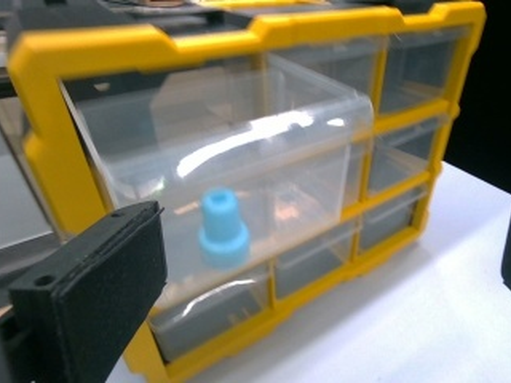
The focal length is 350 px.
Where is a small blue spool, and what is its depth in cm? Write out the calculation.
Pixel: (224, 230)
Endpoints: (199, 236), (243, 222)
Size in pixels = sqrt((243 - 199)^2 + (236 - 222)^2) = 46 px
Physical size: about 2.1 cm
Depth = focal length * physical size / size in pixels = 350 * 2.1 / 46 = 16.0 cm
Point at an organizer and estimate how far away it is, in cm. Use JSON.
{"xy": [326, 163], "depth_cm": 18.1}
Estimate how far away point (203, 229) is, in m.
0.15
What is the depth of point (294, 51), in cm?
23.9
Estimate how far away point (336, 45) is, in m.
0.26
